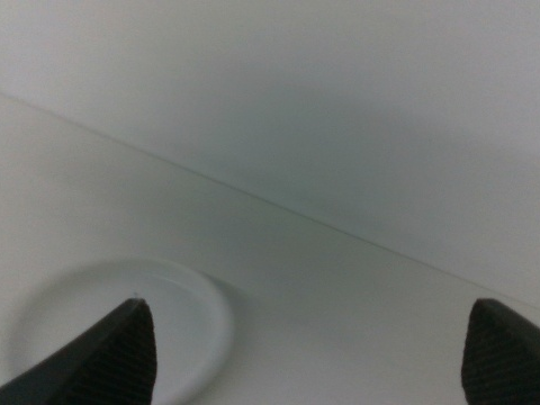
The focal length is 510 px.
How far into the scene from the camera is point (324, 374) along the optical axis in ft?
1.560

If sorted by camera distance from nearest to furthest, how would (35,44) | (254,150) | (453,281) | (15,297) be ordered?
1. (15,297)
2. (453,281)
3. (254,150)
4. (35,44)

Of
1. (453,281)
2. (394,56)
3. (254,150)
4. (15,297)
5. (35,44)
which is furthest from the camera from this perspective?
(35,44)

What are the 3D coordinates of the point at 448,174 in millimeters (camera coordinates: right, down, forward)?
(201, -31, 568)

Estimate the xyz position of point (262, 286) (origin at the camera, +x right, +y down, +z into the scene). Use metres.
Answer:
(-0.008, 0.090, 0.546)

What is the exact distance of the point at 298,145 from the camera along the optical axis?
0.627 metres

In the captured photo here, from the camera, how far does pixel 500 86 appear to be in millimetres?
503

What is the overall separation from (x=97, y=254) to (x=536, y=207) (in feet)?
1.542

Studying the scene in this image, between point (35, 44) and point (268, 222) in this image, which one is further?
point (35, 44)

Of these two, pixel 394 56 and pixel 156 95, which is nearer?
pixel 394 56

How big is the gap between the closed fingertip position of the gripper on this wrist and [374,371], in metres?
0.403

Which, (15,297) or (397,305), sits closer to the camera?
(15,297)

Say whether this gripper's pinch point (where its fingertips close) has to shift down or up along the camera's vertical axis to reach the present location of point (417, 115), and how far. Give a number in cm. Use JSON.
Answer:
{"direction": "up", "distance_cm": 12.6}

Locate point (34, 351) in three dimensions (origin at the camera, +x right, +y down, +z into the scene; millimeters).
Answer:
(-201, 127, 442)

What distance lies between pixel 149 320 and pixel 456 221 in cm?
53.5

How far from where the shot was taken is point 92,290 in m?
0.501

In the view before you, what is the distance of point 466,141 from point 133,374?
0.509 m

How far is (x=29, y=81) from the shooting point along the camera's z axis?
2.562 ft

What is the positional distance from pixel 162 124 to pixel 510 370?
2.146 ft

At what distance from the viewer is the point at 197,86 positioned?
0.652m

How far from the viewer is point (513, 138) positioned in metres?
0.520

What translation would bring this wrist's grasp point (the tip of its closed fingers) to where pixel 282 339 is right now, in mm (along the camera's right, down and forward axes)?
(3, 102, 379)

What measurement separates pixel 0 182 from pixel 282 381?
0.401m

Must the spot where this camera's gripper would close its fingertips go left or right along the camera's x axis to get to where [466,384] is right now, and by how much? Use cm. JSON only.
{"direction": "right", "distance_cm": 3.6}

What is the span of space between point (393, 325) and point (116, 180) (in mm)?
375

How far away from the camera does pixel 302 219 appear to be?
2.116 feet

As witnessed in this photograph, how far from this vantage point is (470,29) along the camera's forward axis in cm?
49.2
